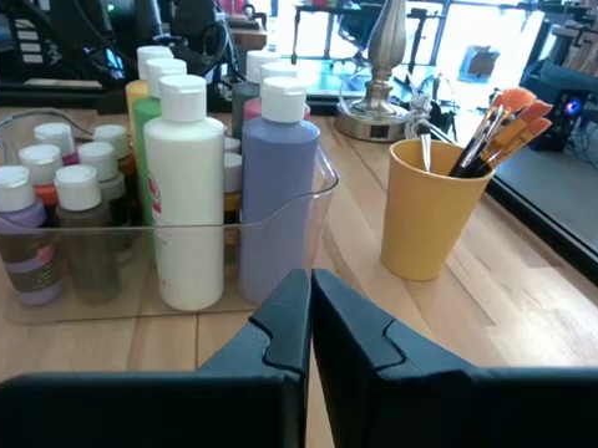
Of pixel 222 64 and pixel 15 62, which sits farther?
pixel 15 62

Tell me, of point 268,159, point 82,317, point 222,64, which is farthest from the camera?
point 222,64

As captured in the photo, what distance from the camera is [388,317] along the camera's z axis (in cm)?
7.7

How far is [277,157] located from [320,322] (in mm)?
165

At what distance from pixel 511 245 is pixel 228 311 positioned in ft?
0.990

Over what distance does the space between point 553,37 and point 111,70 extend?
13.430ft

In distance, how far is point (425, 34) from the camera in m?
4.587

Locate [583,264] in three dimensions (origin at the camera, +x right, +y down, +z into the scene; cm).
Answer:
(27.2, 3.9, 39.5)

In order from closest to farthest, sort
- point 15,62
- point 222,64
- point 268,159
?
point 268,159, point 222,64, point 15,62

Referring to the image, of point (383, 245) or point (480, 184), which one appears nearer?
point (480, 184)

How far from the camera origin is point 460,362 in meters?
0.062

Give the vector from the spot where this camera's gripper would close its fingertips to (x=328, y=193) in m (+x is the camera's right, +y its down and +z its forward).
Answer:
(0.013, -0.037, 0.155)

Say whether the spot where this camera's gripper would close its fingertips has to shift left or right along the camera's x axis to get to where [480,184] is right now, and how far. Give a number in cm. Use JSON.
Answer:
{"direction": "right", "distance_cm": 12.7}

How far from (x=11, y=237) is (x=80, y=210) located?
1.62 inches

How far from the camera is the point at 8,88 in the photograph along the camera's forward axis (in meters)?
0.661

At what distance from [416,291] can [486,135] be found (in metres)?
0.138

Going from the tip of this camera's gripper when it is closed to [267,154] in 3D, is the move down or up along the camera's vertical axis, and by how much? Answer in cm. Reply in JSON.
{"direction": "up", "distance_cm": 5.9}

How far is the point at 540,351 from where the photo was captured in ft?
1.000

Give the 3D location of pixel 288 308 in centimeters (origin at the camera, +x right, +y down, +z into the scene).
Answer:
(-0.2, 1.7, 8.0)

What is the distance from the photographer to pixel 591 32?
10.287 feet

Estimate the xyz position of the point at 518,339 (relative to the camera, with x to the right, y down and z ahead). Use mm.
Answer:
(167, 88, 314)

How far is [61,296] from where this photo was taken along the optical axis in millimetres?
266

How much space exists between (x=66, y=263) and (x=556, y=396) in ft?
0.896

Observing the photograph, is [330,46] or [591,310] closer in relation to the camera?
[591,310]

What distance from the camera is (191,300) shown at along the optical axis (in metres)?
0.287

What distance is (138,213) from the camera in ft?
1.089

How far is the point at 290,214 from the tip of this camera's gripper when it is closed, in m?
0.151
